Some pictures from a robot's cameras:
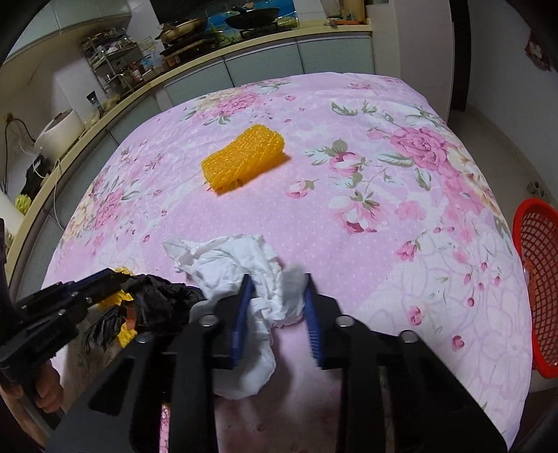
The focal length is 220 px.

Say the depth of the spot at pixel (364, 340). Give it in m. Approx. 0.066m.
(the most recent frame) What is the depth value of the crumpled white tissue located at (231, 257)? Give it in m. Approx. 0.123m.
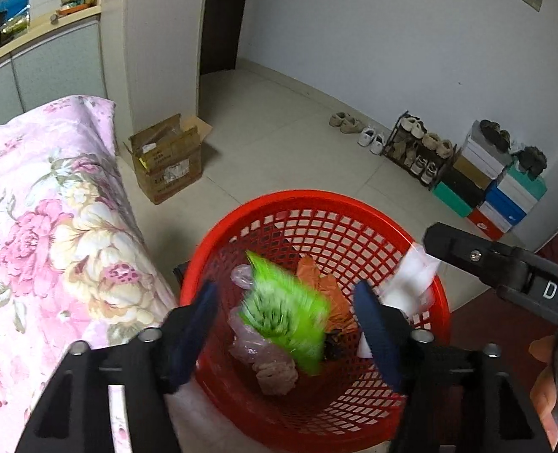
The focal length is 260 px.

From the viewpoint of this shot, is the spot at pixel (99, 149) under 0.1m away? No.
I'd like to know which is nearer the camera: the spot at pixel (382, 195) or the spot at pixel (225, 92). The spot at pixel (382, 195).
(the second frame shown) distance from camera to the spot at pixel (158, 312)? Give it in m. Approx. 0.136m.
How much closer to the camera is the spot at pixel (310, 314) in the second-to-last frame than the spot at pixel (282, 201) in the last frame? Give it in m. 0.126m.
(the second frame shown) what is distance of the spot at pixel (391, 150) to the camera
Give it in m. Approx. 1.483m.
